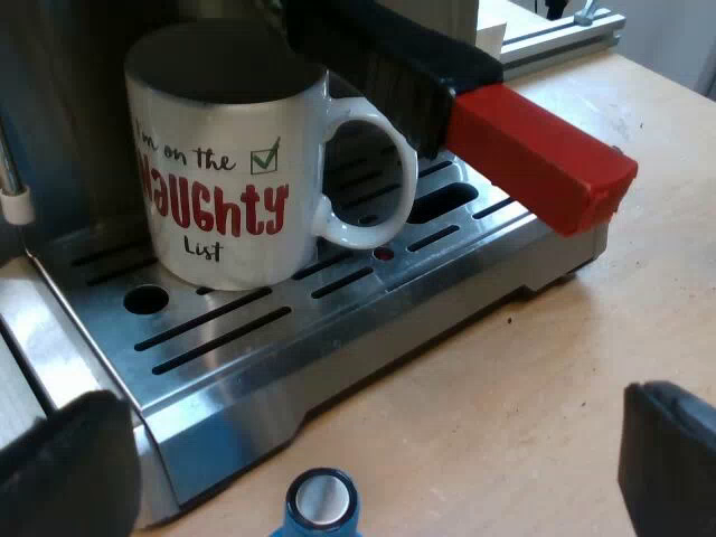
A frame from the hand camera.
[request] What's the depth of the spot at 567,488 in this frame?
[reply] 12.5 inches
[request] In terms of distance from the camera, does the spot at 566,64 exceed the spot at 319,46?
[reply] yes
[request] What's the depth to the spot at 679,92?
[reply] 25.4 inches
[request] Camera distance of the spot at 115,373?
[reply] 10.6 inches
